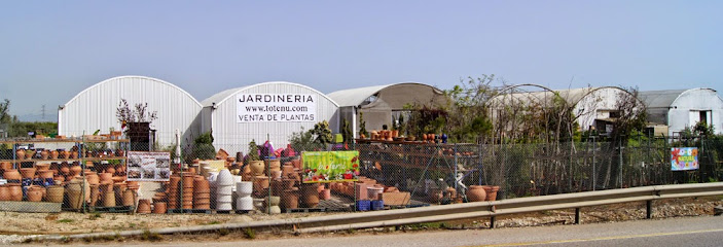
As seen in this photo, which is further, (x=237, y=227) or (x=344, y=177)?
(x=344, y=177)

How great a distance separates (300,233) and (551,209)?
5.09 metres

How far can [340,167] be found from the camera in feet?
51.3

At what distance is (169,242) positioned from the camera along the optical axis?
36.6 ft

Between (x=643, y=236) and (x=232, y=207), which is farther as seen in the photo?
(x=232, y=207)

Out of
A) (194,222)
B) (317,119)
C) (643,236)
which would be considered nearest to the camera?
(643,236)

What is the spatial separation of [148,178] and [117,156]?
31.2ft

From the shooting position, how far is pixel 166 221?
14.1 m

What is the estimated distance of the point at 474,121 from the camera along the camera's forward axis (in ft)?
72.5

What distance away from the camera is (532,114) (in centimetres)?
2277

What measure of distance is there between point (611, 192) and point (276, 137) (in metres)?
23.5

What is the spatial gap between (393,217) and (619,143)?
413 inches

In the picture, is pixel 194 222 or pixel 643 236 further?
pixel 194 222

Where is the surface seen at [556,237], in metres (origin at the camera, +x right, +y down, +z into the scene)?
(3.45, 2.01, 11.52)

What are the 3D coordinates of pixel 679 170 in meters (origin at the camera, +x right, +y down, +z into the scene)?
(9.79, 1.44, 20.08)

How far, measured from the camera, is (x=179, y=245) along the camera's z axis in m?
10.8

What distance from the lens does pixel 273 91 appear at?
3512cm

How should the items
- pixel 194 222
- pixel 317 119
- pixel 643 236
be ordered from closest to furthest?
1. pixel 643 236
2. pixel 194 222
3. pixel 317 119

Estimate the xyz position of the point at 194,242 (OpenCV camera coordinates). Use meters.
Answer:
(-2.86, 2.04, 11.18)

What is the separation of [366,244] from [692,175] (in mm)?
14457

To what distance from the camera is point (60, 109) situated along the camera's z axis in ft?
102

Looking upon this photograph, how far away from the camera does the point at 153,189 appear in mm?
19750

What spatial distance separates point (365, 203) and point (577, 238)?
590 centimetres
